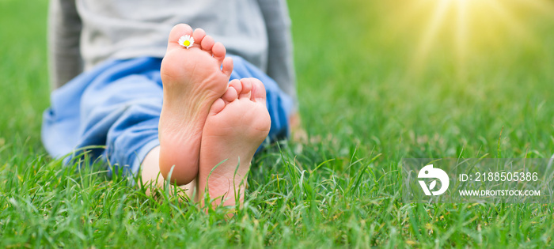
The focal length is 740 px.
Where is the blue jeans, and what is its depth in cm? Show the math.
Location: (130, 110)
Edges: (42, 124), (284, 93)
Size in pixels = √((284 - 42)² + (124 - 93)²) = 244 px
Actual size ≈ 42.0 cm
Distance = focal length · actual size / size in pixels = 740 · 42.0 / 244 = 127.4 cm
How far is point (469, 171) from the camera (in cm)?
114.5
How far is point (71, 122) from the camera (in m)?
1.41
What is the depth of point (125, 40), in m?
1.37
